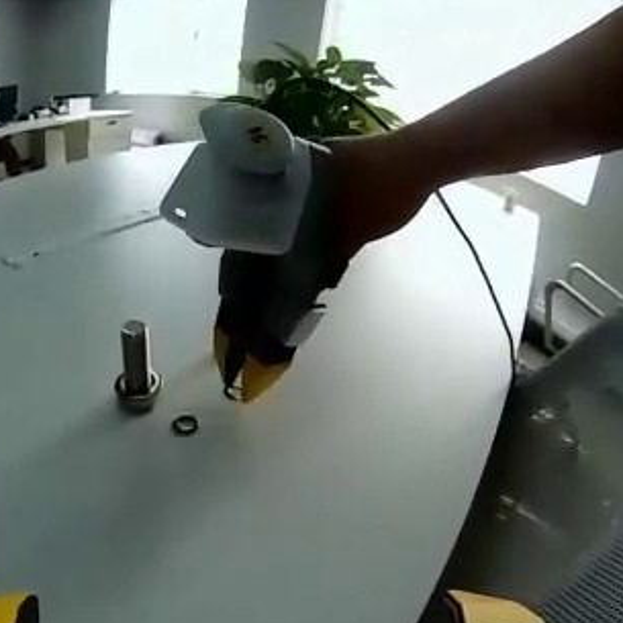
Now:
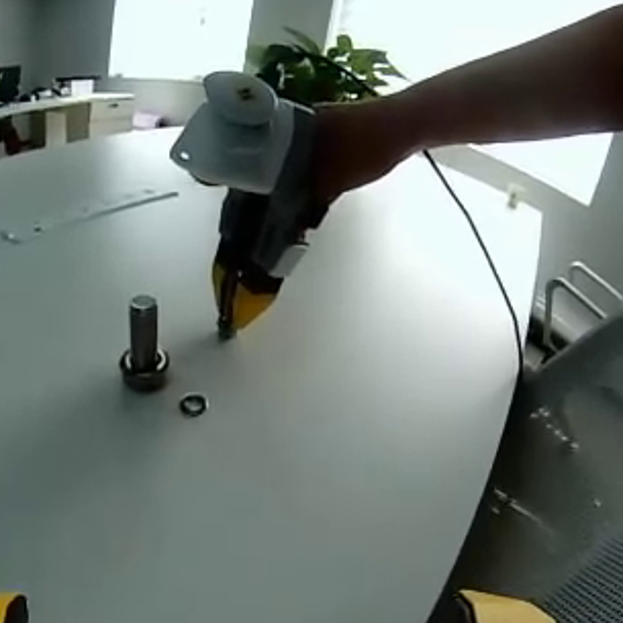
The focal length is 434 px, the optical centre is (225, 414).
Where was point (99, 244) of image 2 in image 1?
[96, 268]
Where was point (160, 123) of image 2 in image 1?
[158, 139]
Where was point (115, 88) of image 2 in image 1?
[112, 105]
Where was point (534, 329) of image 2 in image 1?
[533, 333]
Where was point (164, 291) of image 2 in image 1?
[156, 316]
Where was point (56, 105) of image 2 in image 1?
[54, 123]
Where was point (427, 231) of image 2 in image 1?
[421, 242]
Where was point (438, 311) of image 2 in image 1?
[430, 323]
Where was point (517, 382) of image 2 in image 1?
[510, 390]
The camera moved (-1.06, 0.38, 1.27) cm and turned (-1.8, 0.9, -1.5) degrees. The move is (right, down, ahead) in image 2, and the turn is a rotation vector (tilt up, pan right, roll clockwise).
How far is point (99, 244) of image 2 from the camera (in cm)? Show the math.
In image 1: (96, 268)
Lens distortion: too large to triangulate
Estimated depth ~ 48.4 cm
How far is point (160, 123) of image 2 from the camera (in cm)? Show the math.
In image 1: (158, 139)
Lens distortion: too large to triangulate
Estimated depth ~ 322.2 cm
